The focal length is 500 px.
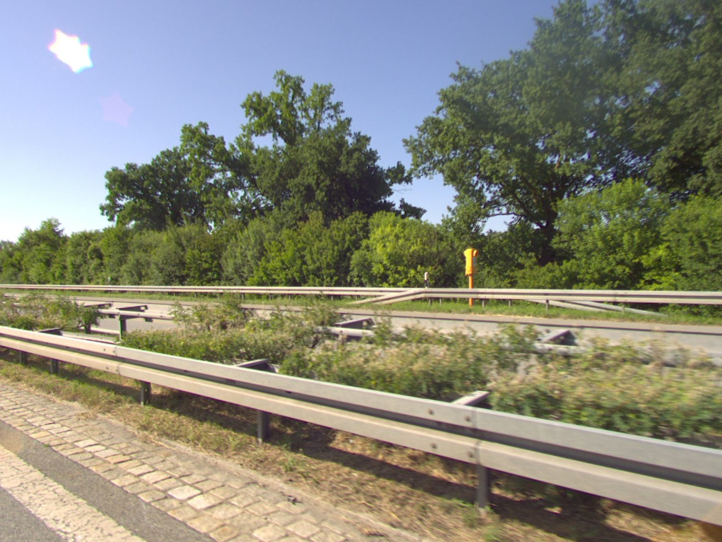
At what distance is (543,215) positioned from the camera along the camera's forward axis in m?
29.7

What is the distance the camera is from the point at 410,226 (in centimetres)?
2452

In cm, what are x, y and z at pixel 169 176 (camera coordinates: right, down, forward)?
(-2669, -1274, 6853)

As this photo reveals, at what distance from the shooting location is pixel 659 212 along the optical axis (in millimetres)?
16712

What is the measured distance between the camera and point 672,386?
2.58 m

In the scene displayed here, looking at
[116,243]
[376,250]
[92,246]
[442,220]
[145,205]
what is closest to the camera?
[376,250]

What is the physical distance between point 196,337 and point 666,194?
15.2 m

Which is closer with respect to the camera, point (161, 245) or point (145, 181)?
point (161, 245)

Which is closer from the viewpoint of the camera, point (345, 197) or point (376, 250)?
point (376, 250)

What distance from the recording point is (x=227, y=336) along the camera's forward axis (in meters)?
9.89

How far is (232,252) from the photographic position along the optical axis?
29759mm

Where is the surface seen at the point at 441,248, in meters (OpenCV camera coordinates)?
(3.45, -0.97, 22.16)

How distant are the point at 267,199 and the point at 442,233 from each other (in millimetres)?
22807

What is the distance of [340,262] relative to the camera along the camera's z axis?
24.9 metres

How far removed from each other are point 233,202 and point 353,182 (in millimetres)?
16145

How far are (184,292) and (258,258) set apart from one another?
188 inches

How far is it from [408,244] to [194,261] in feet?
51.9

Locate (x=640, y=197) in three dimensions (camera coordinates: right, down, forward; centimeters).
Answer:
(918, -237, 1725)

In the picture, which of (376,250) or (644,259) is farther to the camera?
(376,250)

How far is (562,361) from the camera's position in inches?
139

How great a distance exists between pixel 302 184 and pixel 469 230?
15.7m

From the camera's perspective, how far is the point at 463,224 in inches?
1027

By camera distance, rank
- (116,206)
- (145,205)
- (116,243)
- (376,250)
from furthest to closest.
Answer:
(116,206), (145,205), (116,243), (376,250)
